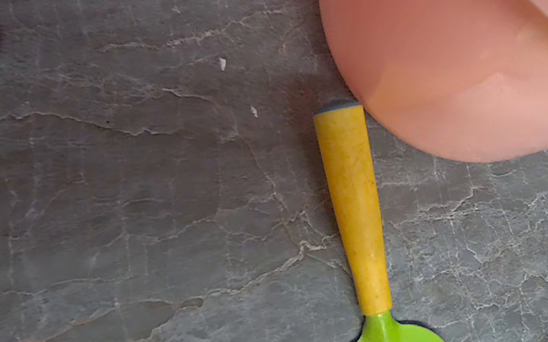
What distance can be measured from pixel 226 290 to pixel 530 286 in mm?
175

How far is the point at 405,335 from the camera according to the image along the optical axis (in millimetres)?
231

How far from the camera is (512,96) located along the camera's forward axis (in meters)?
0.134

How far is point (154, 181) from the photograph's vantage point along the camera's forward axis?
0.798ft

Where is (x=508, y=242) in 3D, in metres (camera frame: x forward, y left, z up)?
(0.248, -0.141, -0.041)

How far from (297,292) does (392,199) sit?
0.071 meters

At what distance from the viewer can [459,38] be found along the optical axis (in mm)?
127

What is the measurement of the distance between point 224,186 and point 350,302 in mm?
87

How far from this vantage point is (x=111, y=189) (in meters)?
0.242

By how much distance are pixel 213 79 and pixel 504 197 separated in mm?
180

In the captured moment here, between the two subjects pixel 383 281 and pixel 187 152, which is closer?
pixel 383 281

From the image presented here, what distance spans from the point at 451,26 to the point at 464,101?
3.7 centimetres

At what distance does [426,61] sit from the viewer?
15.3 cm

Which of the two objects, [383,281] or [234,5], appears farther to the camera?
[234,5]

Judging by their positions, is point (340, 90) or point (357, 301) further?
point (340, 90)

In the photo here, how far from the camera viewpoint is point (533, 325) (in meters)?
0.239

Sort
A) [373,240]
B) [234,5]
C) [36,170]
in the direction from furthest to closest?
[234,5] → [36,170] → [373,240]

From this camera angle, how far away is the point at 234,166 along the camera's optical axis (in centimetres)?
24.7

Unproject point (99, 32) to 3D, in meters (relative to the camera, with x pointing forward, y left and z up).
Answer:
(0.255, 0.083, 0.065)

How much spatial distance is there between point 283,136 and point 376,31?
90 millimetres

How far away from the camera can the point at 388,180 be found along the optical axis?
0.822 ft

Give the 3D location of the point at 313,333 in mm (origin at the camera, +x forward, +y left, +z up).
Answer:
(234, -22, -79)

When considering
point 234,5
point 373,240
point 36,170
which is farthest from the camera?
point 234,5
